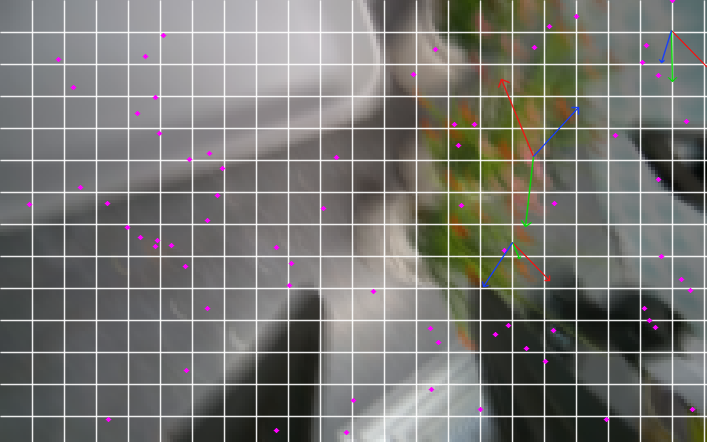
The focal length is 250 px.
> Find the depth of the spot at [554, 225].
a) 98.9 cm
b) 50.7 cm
b
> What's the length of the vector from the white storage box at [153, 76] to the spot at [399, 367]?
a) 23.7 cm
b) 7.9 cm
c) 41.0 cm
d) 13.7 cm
c
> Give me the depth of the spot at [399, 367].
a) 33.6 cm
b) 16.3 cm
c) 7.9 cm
a
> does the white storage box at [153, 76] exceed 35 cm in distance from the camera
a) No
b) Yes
a
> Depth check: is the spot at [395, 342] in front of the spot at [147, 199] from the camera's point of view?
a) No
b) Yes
a
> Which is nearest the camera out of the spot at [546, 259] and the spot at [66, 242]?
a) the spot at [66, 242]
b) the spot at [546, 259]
a
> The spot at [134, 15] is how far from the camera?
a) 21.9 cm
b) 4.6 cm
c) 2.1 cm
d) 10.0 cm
a
